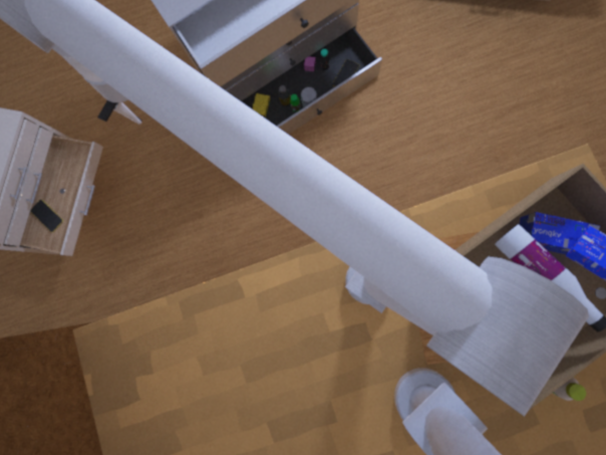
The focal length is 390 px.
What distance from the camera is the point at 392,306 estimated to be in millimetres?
524

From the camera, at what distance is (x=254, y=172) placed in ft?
1.084

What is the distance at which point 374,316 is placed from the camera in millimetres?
906

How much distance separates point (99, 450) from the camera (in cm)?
91.1

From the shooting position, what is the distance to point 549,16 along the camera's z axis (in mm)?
1911

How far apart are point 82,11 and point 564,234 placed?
90.8cm

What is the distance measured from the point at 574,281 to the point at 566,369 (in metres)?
0.178

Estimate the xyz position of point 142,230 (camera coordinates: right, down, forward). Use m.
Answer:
(-0.791, 0.014, 1.938)

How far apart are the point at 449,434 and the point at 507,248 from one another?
1.341 ft

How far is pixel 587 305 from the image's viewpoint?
728 millimetres

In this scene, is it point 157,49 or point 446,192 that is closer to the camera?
point 157,49

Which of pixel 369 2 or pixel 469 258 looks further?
pixel 369 2

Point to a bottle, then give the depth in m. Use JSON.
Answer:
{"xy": [549, 268], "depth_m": 0.746}

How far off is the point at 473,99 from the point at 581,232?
1.259 metres

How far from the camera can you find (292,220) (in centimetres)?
33.8

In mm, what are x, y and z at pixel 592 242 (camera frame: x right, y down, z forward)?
(570, 29, 776)

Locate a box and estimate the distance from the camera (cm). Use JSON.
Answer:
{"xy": [598, 254], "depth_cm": 76.2}

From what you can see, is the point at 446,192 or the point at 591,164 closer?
the point at 591,164

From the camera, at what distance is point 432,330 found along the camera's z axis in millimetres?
384
